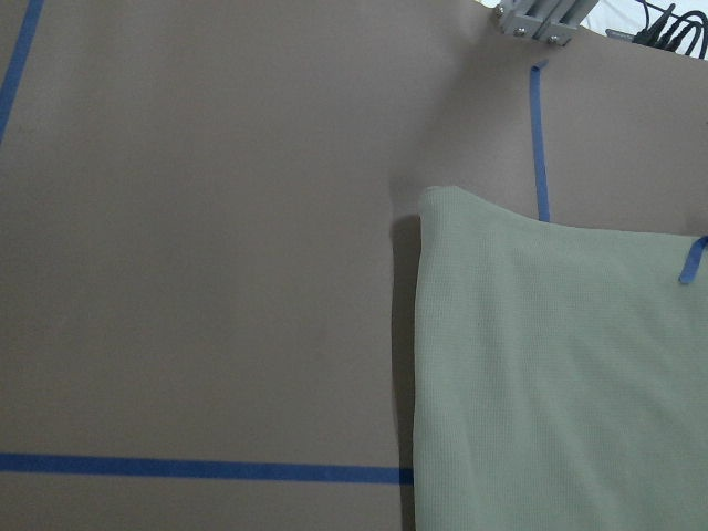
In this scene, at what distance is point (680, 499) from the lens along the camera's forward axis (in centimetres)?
35.4

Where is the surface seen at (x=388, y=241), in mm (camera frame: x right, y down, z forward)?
(25, -19, 372)

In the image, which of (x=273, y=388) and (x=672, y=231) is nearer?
(x=273, y=388)

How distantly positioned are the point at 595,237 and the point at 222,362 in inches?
11.89

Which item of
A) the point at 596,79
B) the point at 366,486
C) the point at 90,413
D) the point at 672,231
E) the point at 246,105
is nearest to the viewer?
the point at 90,413

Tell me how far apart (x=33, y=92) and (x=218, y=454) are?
27.1 cm

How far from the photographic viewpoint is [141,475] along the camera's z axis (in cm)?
29.1

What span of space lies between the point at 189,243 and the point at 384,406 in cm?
16.6

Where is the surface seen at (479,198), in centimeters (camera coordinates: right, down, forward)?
(9.4, -5.3, 38.8)

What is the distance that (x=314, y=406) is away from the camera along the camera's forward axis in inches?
12.74

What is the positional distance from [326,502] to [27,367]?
0.629 ft

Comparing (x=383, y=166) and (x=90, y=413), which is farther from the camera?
(x=383, y=166)

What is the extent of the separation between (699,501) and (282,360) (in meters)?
0.306

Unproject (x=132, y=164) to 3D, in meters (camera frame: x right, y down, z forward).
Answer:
(-0.150, -0.071, 0.348)

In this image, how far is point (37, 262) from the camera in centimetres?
31.5

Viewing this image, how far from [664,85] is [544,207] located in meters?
0.203

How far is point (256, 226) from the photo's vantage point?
35.3cm

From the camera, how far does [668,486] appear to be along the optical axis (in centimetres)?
35.5

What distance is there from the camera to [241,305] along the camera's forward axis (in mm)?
333

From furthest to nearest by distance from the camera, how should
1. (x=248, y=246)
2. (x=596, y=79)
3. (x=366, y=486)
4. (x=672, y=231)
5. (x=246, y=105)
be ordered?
1. (x=596, y=79)
2. (x=672, y=231)
3. (x=246, y=105)
4. (x=248, y=246)
5. (x=366, y=486)

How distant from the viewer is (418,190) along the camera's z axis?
15.38 inches

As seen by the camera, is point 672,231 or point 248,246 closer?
point 248,246

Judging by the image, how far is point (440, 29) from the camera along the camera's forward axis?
446 mm
